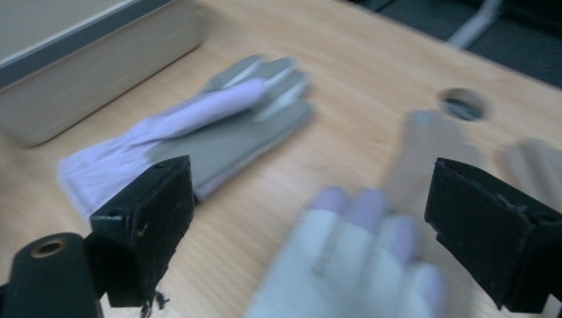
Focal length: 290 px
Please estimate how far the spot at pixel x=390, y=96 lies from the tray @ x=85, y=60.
Close to 31.7 cm.
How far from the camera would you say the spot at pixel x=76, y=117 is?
Roughly 30.4 cm.
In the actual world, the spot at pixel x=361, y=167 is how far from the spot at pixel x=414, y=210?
roughly 5.9 cm
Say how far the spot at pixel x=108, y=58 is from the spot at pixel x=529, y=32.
~177.7 cm
